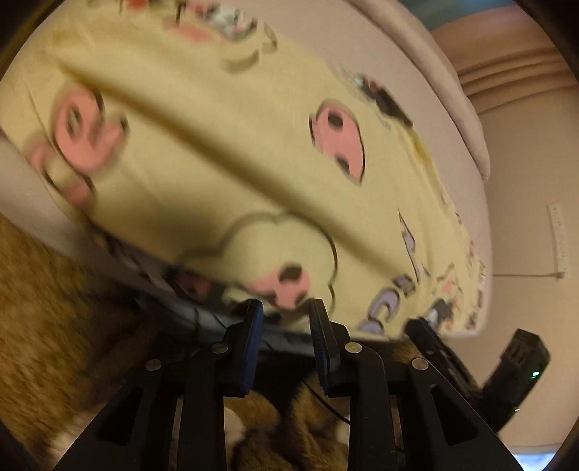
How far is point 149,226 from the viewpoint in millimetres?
78

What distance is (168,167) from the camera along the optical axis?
0.077 m

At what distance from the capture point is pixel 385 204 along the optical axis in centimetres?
14.4

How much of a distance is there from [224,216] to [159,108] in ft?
0.191

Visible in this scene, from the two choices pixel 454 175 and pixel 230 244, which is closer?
pixel 230 244

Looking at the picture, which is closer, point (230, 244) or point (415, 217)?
point (230, 244)

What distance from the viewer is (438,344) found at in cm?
13.9

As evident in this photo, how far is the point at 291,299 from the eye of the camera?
0.113 metres

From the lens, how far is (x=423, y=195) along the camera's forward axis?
0.183 meters

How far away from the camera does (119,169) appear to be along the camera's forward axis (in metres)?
0.065

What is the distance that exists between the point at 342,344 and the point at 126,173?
0.362 feet

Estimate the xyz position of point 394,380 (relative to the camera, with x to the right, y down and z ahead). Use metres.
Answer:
(0.038, 0.049, 0.063)

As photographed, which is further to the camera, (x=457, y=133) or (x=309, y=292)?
(x=457, y=133)

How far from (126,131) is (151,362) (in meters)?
0.093

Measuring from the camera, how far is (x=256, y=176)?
0.095m

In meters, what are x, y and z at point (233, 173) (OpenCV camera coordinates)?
(-0.023, -0.032, 0.092)

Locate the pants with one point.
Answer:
(224, 156)

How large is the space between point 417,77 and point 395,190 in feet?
1.502
